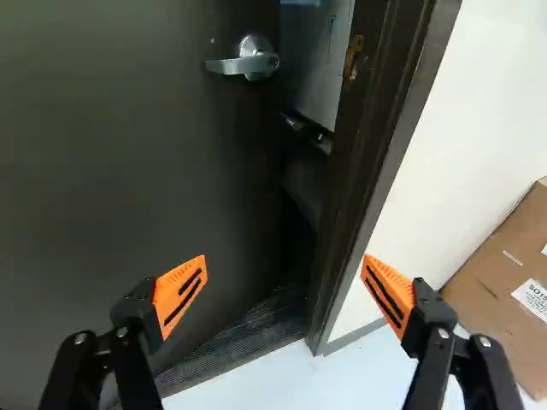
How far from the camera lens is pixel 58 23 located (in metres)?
0.252

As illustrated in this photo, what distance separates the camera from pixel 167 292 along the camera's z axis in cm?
12.9

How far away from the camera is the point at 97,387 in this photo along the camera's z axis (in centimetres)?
9.8

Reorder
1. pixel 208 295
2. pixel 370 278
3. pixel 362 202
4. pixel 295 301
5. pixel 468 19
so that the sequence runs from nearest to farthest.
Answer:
pixel 370 278 < pixel 468 19 < pixel 362 202 < pixel 208 295 < pixel 295 301

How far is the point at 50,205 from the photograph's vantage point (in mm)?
335

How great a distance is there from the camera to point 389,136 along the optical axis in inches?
10.97

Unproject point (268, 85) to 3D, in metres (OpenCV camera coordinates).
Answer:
(-0.028, -0.308, 0.494)

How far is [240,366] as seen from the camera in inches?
32.00

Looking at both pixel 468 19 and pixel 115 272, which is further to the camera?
pixel 115 272

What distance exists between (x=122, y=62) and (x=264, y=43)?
0.271 metres

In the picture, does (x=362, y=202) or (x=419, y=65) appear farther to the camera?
(x=362, y=202)

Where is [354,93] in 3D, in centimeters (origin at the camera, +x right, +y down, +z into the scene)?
(11.0, -17.9, 30.4)

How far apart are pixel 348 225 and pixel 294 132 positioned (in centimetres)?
88.0

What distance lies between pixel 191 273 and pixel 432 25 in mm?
332

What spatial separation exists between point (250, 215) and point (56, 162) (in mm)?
461

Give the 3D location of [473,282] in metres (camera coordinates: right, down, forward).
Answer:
(0.845, 0.303, 0.883)

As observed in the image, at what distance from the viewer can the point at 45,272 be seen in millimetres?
377

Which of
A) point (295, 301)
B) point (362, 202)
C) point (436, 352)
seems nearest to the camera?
point (436, 352)

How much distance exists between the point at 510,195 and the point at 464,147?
0.470m

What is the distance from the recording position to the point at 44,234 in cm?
34.7

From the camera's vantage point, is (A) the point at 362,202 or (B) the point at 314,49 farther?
(B) the point at 314,49

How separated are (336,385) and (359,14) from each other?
1.058 m

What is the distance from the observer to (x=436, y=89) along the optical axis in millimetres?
256
